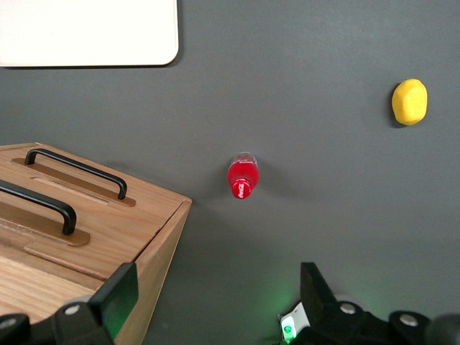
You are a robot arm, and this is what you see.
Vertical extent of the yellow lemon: 4.1 centimeters
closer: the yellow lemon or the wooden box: The wooden box
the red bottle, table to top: 18.4 centimeters
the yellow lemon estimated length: 8.0 centimeters
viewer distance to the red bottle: 42.1 centimeters
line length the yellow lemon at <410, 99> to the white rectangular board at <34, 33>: 70.1 centimeters
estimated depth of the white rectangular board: 51.8 centimeters
